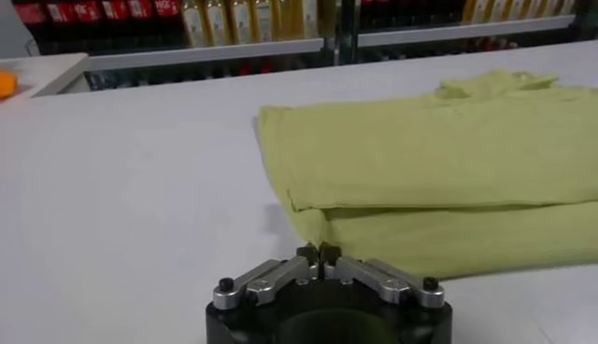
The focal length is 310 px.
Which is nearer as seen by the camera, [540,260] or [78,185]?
[540,260]

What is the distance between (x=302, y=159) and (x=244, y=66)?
83.4 cm

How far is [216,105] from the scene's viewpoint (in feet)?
1.407

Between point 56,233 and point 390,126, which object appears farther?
point 390,126

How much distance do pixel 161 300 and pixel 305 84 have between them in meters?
0.367

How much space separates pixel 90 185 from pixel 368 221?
0.269m

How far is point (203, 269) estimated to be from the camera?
22.1 cm

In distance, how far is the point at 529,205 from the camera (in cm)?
27.1

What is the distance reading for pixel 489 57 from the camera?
0.572 metres

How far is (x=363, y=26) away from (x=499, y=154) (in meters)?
0.827

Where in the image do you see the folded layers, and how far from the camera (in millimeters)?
(430, 238), 243 millimeters

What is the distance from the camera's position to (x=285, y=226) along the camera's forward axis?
0.836 feet

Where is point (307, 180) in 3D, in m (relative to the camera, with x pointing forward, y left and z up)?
(0.300, -0.006, -0.006)

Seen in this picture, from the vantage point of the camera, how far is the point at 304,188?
0.954 feet

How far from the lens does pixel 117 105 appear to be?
0.438 meters

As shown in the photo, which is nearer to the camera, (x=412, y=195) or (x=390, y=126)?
(x=412, y=195)

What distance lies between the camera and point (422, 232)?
0.816 ft

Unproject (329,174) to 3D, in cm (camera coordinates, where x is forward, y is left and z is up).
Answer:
(30.8, -2.7, 0.1)
